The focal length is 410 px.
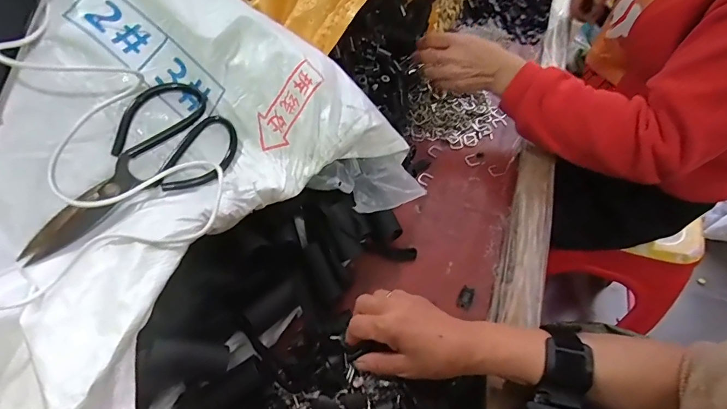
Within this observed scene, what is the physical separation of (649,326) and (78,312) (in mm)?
886

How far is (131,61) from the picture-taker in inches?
15.11

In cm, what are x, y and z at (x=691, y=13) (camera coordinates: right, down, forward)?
(34.4, -20.1, 42.8)

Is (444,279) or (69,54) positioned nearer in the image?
(69,54)

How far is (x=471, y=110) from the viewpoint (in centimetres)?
62.2

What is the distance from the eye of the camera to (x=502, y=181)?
0.543 meters

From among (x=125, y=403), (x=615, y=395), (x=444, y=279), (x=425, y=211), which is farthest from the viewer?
(x=425, y=211)

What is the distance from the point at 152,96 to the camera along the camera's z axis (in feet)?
1.288

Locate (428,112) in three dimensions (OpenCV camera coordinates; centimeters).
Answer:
(9.7, -13.8, 60.8)

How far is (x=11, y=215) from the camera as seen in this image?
0.334 metres

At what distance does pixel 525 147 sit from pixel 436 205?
0.159 metres

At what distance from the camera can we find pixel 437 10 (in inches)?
28.54

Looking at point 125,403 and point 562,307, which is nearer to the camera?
point 125,403

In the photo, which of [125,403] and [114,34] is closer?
[125,403]

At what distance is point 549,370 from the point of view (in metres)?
0.329

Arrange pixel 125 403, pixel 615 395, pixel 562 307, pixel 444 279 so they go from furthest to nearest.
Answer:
pixel 562 307 > pixel 444 279 > pixel 615 395 > pixel 125 403

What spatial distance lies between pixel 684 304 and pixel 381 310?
1.321 m

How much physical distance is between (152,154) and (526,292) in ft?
1.312

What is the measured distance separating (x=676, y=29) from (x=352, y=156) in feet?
1.222

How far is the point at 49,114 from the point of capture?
1.134ft

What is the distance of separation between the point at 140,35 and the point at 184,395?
33.2 cm

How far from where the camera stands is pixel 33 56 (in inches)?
13.49

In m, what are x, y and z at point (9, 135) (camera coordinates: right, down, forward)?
(-0.286, -0.056, 0.330)
